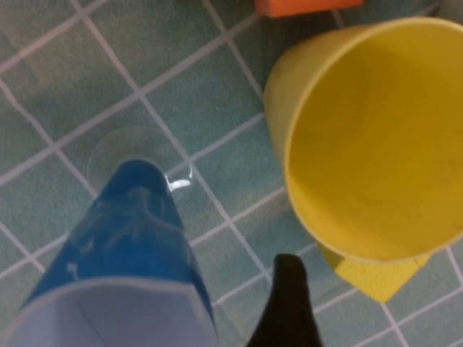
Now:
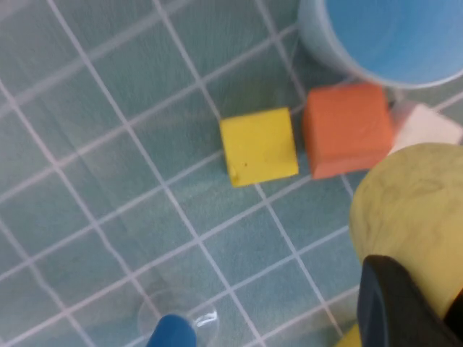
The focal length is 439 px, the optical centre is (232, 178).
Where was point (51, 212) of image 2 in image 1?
out of view
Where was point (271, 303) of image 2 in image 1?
[242, 178]
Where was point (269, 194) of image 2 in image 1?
[233, 30]
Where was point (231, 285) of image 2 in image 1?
[190, 156]
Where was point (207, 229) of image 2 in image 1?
[154, 83]
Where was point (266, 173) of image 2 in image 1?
out of view
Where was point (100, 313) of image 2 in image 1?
[27, 200]
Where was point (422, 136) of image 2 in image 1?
out of view
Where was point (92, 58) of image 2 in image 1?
out of view
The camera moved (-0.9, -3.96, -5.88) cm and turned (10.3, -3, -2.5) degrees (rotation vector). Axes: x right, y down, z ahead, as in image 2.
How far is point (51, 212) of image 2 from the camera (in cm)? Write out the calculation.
Same point in image 1: out of view, so can't triangulate
Depth by eye ≈ 27.3 cm
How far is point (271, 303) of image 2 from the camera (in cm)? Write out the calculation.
Same point in image 1: (242, 178)
Lens distortion: small
Without the rotation = (242, 178) rotated by (-10.3, 3, 2.5) degrees = (264, 259)
Disparity in y = 259 − 303 = -44 px
Pixels from centre = 259 − 178 = 81 px
Depth = (focal length × move down − pixels from centre × move ahead) ÷ disparity = (439 × (-3.96) − 81 × (-5.88)) ÷ (-44) = (-1738.44 − (-476.28)) ÷ (-44) = -1262.16 ÷ (-44) = 28.7 cm
